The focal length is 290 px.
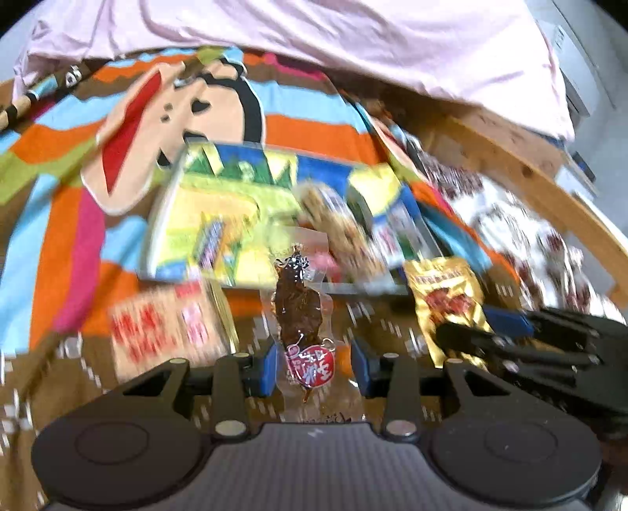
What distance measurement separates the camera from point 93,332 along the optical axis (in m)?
0.189

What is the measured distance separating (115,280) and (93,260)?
1.26 inches

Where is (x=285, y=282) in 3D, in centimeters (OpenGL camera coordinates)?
(-1.7, -0.6, -16.4)

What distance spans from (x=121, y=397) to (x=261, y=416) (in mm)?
148

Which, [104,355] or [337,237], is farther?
[337,237]

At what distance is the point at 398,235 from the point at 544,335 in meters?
0.236

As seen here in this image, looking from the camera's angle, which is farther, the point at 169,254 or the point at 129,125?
the point at 129,125

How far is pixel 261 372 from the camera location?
9.8 cm

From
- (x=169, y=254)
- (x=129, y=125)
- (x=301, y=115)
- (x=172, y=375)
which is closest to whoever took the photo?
(x=172, y=375)

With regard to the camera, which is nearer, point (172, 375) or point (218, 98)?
point (172, 375)

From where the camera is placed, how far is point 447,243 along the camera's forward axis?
1.289 feet

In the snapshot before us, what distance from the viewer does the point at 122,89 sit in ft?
1.117

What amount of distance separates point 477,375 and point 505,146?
2.141 feet

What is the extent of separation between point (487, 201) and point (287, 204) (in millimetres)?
351

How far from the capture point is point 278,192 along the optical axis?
40.0 cm

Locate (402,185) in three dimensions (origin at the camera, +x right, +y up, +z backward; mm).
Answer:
(142, 143, -448)

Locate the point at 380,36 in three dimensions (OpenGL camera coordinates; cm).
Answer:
(14.2, 52.0, -47.2)

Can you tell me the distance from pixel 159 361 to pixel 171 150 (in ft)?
1.013

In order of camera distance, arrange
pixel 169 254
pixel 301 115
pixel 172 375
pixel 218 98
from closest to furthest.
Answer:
1. pixel 172 375
2. pixel 169 254
3. pixel 218 98
4. pixel 301 115

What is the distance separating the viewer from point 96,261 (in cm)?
21.7

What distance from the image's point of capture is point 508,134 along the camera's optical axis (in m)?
0.498

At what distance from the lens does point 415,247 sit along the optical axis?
0.363 m

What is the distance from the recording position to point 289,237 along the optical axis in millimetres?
350
